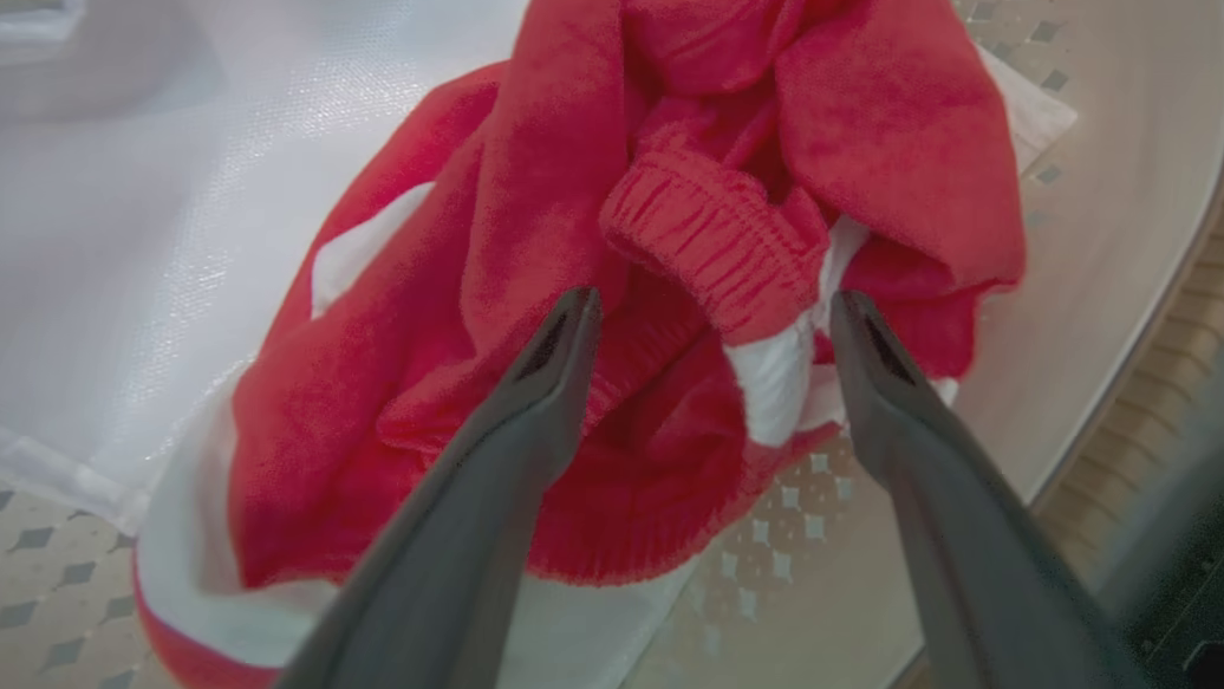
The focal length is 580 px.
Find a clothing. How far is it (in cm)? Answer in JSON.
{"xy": [770, 46], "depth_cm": 11.1}
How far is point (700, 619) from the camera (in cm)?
14.3
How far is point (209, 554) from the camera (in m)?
0.099
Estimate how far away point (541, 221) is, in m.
0.111
